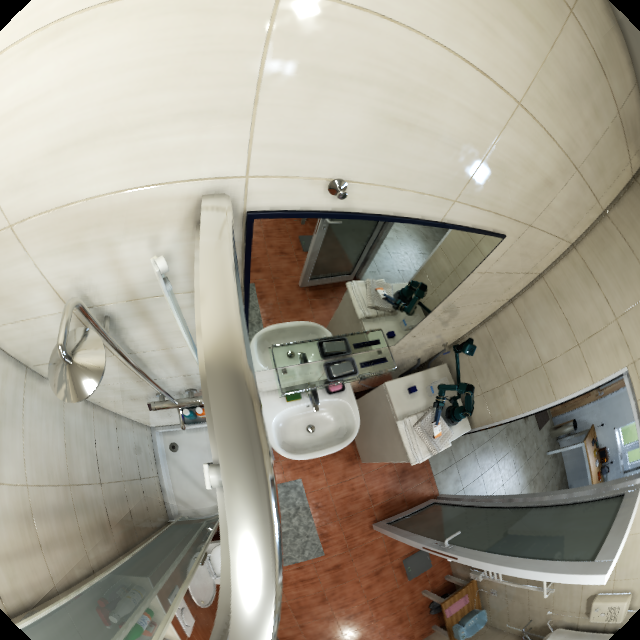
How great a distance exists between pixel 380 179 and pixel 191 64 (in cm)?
33.6

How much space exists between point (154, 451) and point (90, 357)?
1.858m

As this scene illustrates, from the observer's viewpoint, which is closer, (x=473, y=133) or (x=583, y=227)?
(x=473, y=133)

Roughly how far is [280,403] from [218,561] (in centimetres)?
127.0

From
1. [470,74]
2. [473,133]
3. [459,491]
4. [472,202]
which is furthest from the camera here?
[459,491]

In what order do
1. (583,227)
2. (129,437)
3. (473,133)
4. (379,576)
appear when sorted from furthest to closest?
(379,576), (129,437), (583,227), (473,133)

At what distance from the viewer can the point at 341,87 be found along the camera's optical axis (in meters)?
0.232

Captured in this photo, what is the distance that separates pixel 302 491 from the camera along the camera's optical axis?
73.41 inches

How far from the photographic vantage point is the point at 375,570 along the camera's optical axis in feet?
5.114

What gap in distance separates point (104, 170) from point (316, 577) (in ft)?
8.946

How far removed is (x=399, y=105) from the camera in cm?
26.5

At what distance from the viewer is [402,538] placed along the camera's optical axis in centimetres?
135.5

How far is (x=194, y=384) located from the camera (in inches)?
40.26

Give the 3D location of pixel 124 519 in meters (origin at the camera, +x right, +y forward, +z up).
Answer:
(-1.031, 0.796, -1.052)

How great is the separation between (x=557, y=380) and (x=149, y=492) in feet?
8.707

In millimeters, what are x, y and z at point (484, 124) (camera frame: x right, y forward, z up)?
(287, 297, 341)

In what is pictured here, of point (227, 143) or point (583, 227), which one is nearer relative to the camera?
point (227, 143)

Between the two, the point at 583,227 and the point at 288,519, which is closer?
the point at 583,227

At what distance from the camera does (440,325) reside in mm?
1262

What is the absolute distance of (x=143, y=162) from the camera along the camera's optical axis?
24.0 cm

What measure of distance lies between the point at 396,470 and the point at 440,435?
98.4 centimetres

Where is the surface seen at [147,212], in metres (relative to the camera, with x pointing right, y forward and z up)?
(-0.261, 0.309, 0.162)

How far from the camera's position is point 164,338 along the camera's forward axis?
0.631 meters
